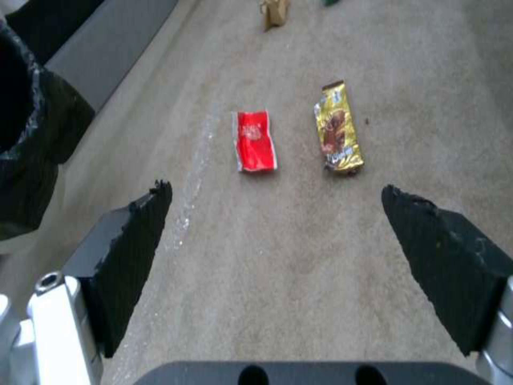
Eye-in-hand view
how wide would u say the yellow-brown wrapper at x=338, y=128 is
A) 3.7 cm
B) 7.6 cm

B)

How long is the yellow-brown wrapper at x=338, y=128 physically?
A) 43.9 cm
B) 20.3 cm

B)

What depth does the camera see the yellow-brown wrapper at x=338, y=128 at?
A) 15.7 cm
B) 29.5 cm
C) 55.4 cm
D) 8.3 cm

C)

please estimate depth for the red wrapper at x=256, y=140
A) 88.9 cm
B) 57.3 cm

B)

